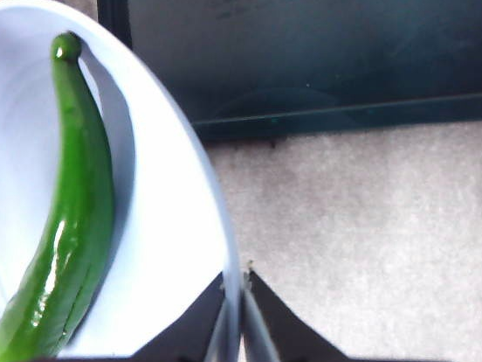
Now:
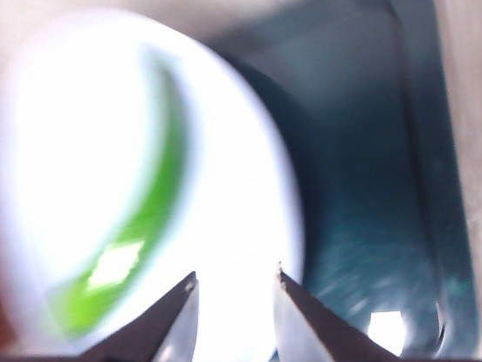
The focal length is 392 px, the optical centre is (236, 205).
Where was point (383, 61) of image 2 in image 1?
out of view
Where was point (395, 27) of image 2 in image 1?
out of view
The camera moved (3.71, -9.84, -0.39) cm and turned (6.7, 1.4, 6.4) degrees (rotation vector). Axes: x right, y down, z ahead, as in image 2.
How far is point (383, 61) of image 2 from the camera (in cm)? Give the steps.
Same point in image 1: out of view, so can't triangulate
Estimated depth: about 15.1 cm
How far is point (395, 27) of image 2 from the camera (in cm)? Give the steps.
Same point in image 1: out of view, so can't triangulate
Estimated depth: about 14.7 cm
